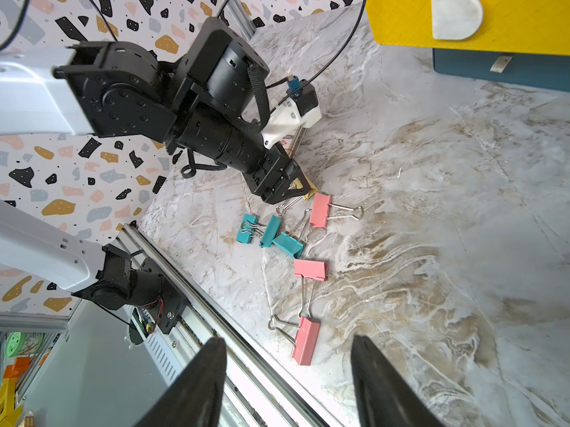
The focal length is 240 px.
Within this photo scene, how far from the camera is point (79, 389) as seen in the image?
1.743 ft

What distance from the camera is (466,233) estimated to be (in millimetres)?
278

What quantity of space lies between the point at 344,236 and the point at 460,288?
0.486 feet

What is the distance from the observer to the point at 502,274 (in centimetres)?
24.8

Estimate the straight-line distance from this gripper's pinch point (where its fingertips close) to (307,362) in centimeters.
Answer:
24.9

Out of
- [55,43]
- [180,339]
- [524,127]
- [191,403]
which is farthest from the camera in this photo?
[55,43]

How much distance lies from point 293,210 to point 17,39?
0.657 meters

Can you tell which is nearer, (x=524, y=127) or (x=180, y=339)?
(x=524, y=127)

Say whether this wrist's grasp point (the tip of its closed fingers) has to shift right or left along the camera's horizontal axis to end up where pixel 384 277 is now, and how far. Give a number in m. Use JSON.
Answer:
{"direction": "right", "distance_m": 0.125}

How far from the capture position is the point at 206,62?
225 mm

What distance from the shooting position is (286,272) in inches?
15.03

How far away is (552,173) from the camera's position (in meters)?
0.258

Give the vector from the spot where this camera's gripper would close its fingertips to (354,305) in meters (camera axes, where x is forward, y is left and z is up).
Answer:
(0.216, -0.088, -0.062)

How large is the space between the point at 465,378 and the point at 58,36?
2.975 feet

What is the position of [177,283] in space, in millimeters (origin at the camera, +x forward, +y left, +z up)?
(502, 222, -136)

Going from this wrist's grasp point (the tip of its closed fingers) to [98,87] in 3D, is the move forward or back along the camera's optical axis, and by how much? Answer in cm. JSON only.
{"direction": "forward", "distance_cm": 10.8}

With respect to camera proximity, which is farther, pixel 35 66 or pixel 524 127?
pixel 524 127

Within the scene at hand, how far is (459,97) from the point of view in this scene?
1.134 feet

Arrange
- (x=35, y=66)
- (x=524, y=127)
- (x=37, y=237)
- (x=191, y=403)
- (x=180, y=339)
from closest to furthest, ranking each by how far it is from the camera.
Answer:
(x=191, y=403) < (x=35, y=66) < (x=524, y=127) < (x=37, y=237) < (x=180, y=339)

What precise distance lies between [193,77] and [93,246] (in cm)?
34.6

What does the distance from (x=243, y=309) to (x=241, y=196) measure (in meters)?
0.212

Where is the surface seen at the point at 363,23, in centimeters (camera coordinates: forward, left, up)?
(52.6, -17.4, 39.5)

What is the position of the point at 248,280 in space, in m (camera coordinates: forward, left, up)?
(0.414, 0.064, -0.108)

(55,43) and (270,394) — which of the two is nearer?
(270,394)

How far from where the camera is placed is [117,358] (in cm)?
50.8

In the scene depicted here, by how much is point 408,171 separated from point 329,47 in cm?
38.1

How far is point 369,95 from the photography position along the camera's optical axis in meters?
0.435
